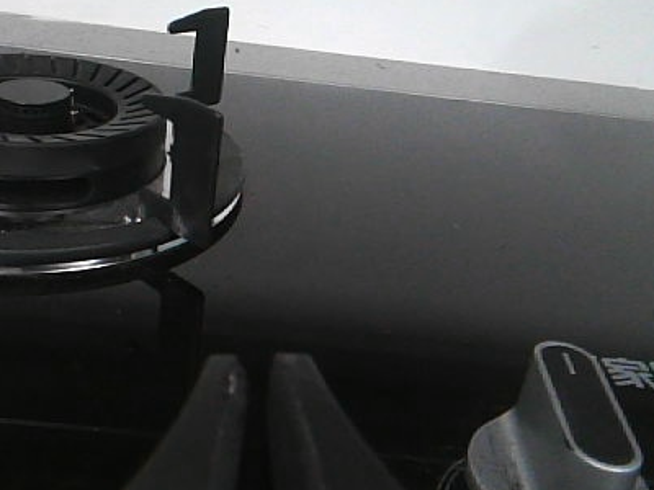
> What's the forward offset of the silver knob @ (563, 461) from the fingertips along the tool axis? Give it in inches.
Approx. 1.9 in.
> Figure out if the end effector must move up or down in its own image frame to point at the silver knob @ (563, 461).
Down.
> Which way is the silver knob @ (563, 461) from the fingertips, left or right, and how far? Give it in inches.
Right 2.7 in.
